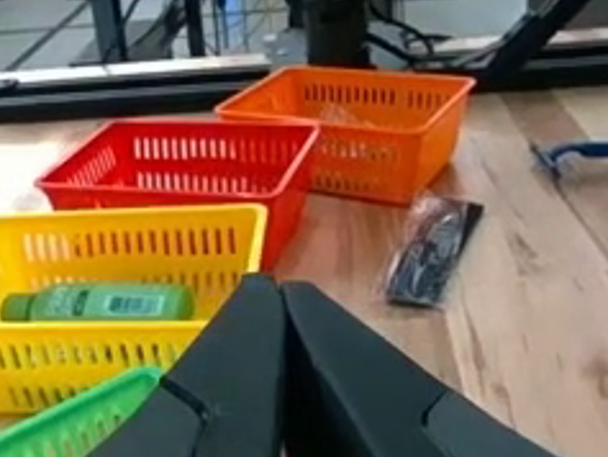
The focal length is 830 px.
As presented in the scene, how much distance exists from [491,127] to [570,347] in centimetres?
34.6

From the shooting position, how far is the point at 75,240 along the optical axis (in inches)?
19.51

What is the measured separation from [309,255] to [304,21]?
278 millimetres

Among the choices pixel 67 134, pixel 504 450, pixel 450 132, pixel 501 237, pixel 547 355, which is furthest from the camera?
pixel 67 134

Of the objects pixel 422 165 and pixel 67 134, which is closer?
pixel 422 165

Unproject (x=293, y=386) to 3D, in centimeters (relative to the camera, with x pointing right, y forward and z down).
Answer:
(-0.1, 8.9, 1.7)

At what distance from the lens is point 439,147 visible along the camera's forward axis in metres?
0.633

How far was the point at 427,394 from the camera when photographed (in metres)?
0.075

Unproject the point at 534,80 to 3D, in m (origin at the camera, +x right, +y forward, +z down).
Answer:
(0.222, 0.836, -0.145)

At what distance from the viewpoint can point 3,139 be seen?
32.01 inches

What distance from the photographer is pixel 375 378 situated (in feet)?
0.256

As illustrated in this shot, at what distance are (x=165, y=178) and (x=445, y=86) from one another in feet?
0.777

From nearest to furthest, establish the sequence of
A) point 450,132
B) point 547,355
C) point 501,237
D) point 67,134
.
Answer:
1. point 547,355
2. point 501,237
3. point 450,132
4. point 67,134

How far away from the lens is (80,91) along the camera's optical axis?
35.66 inches

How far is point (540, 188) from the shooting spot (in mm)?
626

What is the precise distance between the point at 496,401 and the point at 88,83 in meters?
0.671

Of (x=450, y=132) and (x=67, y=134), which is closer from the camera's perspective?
(x=450, y=132)

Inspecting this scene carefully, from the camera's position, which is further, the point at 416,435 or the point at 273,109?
the point at 273,109

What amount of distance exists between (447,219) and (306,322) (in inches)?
19.76

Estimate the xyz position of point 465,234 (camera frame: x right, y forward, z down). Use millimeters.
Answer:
(104, 563, 3)

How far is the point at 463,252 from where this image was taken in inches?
21.40

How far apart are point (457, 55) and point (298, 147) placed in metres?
0.327

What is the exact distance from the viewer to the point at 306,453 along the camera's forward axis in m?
0.089
